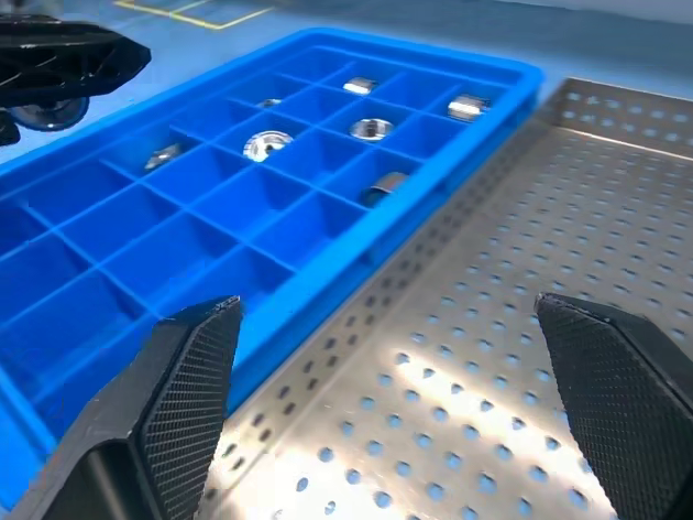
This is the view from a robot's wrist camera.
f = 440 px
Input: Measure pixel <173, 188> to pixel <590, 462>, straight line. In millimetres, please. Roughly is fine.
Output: The estimated distance from pixel <590, 462> to pixel <173, 188> is 300 mm.
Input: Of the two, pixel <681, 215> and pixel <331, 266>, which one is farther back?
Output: Measured from the camera, the farther of pixel <681, 215> and pixel <331, 266> is pixel <681, 215>.
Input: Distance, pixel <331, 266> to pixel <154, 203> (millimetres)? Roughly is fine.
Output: A straight line from pixel <331, 266> to pixel <154, 203> would be 154 mm long.
